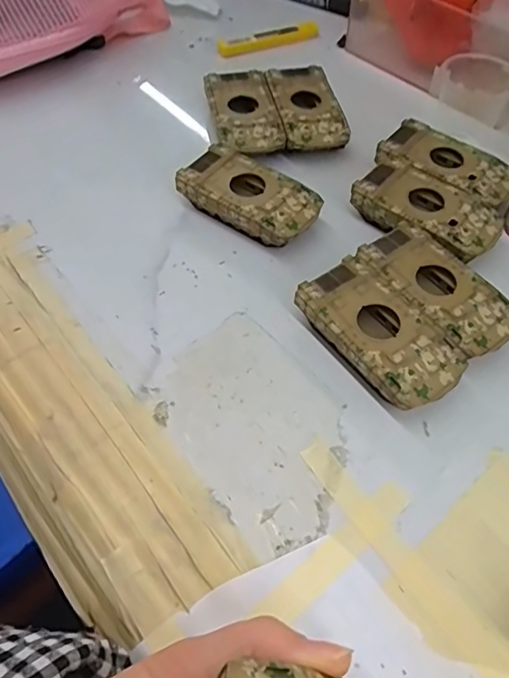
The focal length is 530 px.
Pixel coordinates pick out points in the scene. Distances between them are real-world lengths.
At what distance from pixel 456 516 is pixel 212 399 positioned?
139 mm

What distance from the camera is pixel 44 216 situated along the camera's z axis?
432 millimetres

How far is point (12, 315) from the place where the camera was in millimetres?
317

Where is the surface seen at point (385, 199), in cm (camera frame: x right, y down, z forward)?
(8.9, -9.4, 35.6)

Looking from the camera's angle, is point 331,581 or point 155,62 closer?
point 331,581

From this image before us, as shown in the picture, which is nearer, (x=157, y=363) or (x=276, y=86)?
(x=157, y=363)

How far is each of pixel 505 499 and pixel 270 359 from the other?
144 millimetres

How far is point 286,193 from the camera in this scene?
1.166 feet

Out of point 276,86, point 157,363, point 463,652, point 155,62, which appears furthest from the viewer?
point 155,62

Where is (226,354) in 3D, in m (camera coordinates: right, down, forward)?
(-0.016, 0.009, 0.312)

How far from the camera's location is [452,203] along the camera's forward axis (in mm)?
355

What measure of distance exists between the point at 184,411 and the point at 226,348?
4.8cm

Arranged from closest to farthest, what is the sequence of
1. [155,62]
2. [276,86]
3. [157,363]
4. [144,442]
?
1. [144,442]
2. [157,363]
3. [276,86]
4. [155,62]

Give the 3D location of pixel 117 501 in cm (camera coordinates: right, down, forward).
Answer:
(-6.6, 7.8, 25.3)

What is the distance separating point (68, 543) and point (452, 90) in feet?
1.46

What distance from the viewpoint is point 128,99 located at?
1.520 ft

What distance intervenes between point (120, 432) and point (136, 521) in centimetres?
4.8

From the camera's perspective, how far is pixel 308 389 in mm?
301

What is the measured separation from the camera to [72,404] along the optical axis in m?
0.28

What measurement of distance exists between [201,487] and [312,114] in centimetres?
29.8

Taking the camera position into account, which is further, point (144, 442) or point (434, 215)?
point (434, 215)

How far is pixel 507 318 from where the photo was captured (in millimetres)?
305

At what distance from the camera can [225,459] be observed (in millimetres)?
275
